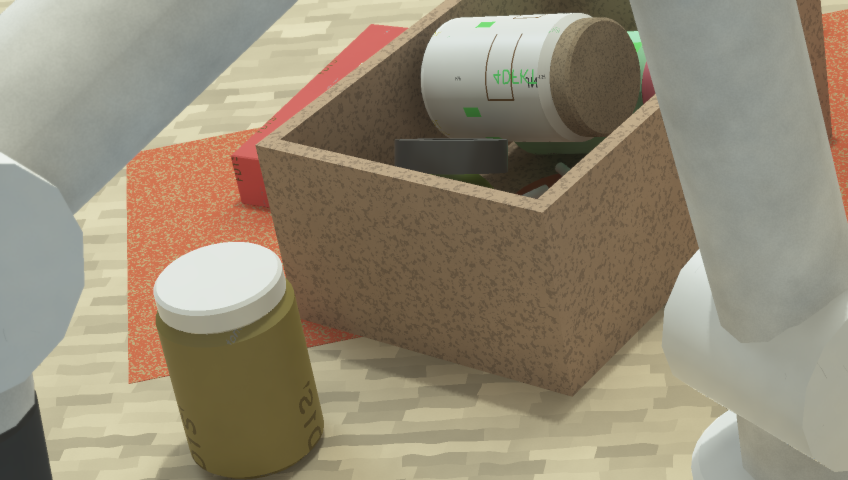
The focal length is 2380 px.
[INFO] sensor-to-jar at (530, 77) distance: 1.4m.
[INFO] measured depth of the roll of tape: 1.4m.
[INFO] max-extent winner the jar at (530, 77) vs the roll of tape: The jar.
